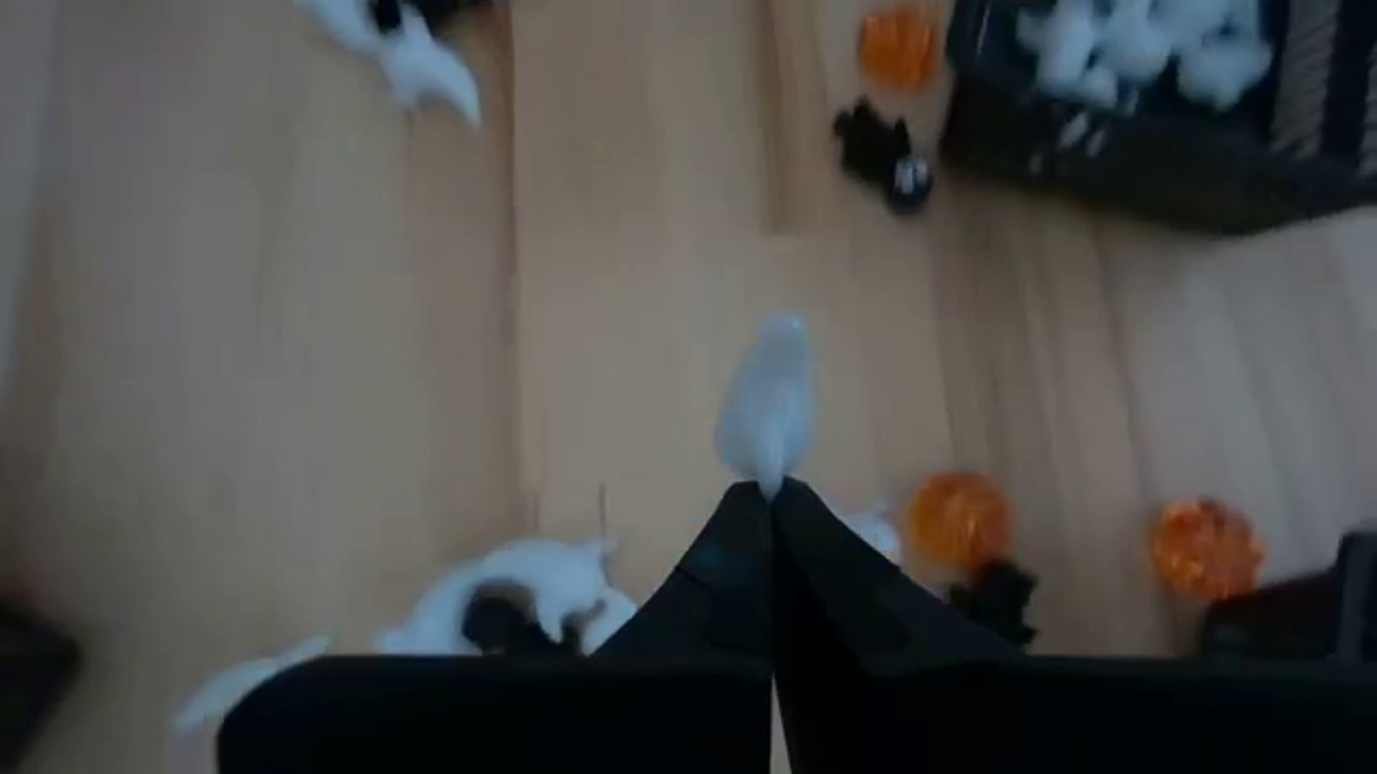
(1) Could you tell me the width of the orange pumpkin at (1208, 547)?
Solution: 0.027 m
